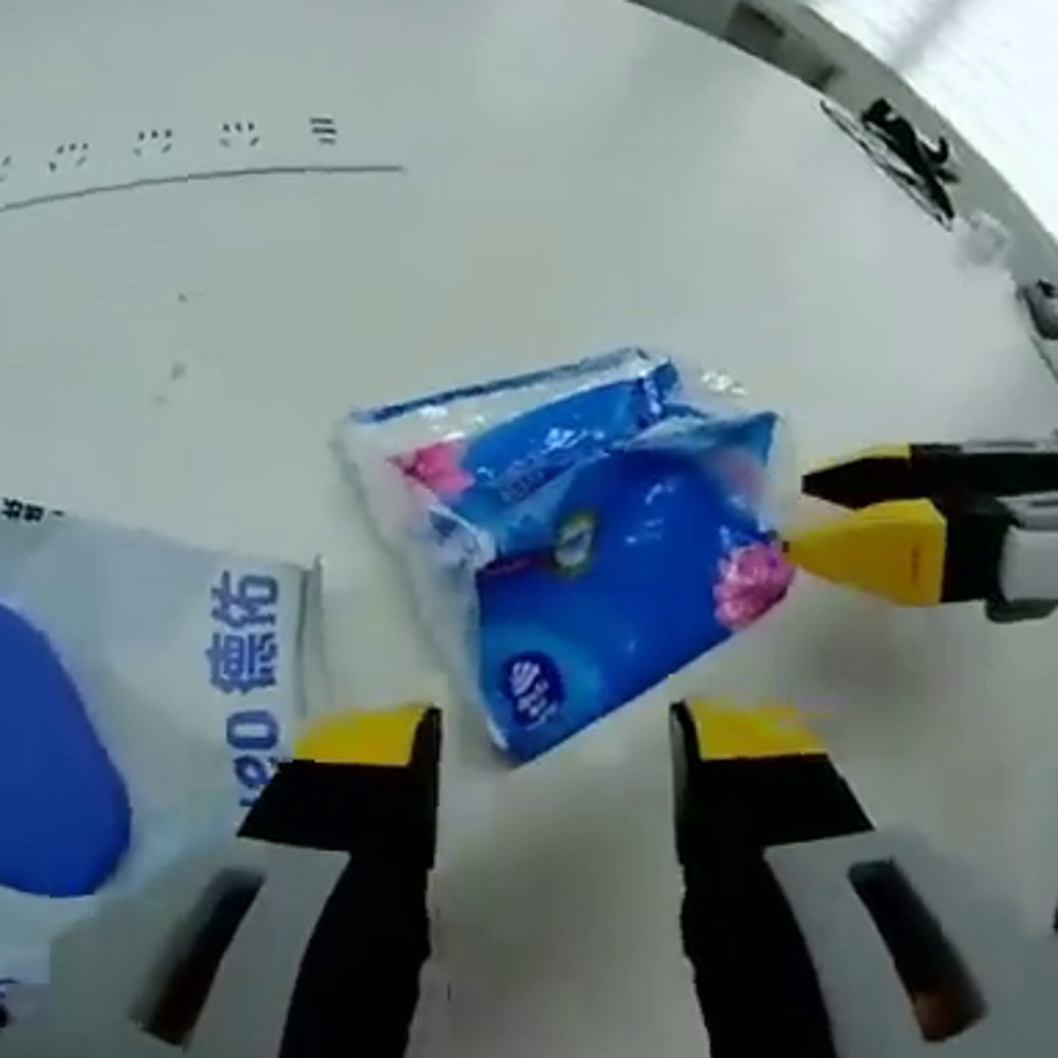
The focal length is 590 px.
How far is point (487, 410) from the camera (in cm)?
19.1
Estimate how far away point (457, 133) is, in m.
0.281
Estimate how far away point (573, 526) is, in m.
0.162
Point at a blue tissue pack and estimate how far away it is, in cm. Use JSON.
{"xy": [570, 509], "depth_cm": 15.7}
